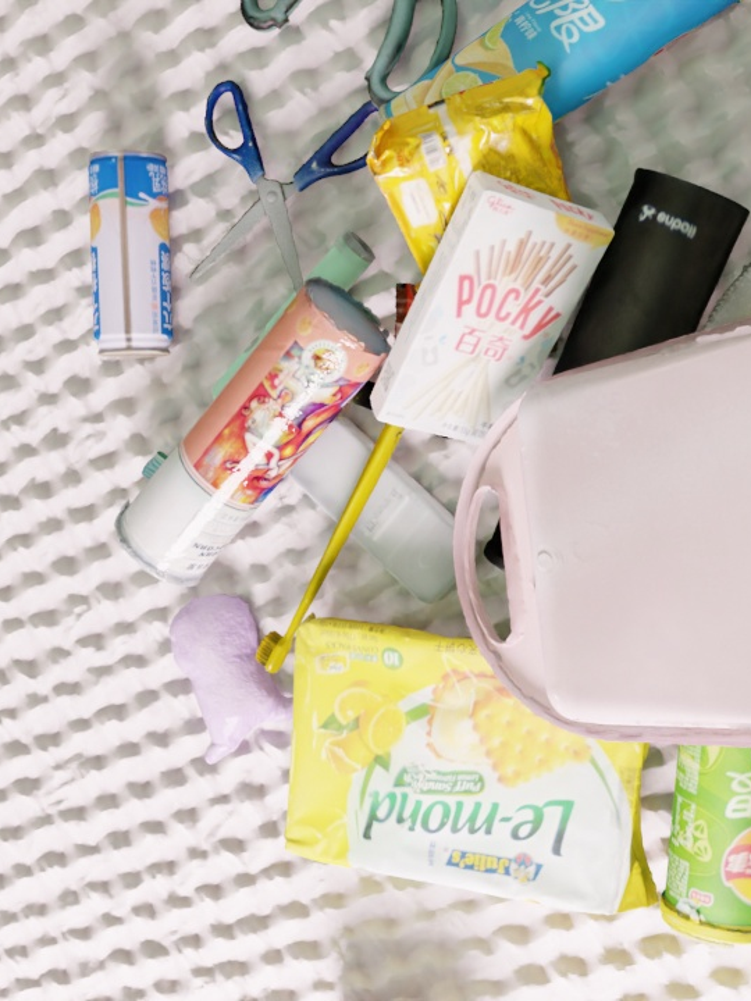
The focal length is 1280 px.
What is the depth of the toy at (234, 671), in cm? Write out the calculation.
Edges: (193, 598), (239, 748)
True size ≈ 10.6 cm
Apparent size = √((239 - 193)² + (748 - 598)²) = 157 px
Distance = focal length · true size / apparent size = 1280 · 10.6 / 157 = 86.4 cm
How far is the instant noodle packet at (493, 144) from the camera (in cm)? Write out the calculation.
Edges: (367, 163), (548, 74)
True size ≈ 11.6 cm
Apparent size = √((548 - 367)² + (163 - 74)²) = 202 px
Distance = focal length · true size / apparent size = 1280 · 11.6 / 202 = 73.5 cm
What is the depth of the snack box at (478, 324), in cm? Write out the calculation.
Edges: (547, 195), (431, 434)
True size ≈ 15.5 cm
Apparent size = √((547 - 431)² + (434 - 195)²) = 266 px
Distance = focal length · true size / apparent size = 1280 · 15.5 / 266 = 74.6 cm
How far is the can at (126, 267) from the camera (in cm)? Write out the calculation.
Edges: (127, 153), (133, 357)
True size ≈ 13.8 cm
Apparent size = √((133 - 127)² + (357 - 153)²) = 204 px
Distance = focal length · true size / apparent size = 1280 · 13.8 / 204 = 86.6 cm
